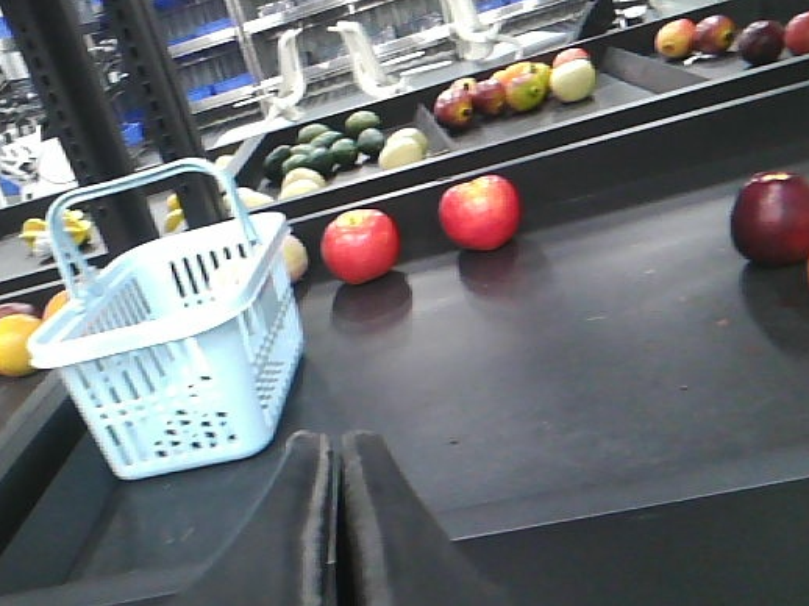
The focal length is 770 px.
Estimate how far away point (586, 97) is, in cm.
154.4
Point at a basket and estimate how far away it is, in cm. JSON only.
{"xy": [172, 344], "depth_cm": 61.9}
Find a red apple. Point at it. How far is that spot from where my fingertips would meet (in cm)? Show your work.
Where the fingertips would meet: pixel (332, 493), depth ≈ 12.0 cm
Red apple: pixel (359, 244), depth ≈ 94.9 cm
Forward = object depth - fingertip depth = 94.9 - 12.0 = 82.9 cm
Right of the fingertips ≈ 3.4 cm
Down from the fingertips ≈ -10.0 cm
Distance = sqrt(forward^2 + right^2 + down^2) = sqrt(82.9^2 + 3.4^2 + (-10.0)^2) = 83.6 cm
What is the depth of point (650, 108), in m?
1.10
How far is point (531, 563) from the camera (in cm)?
40.7
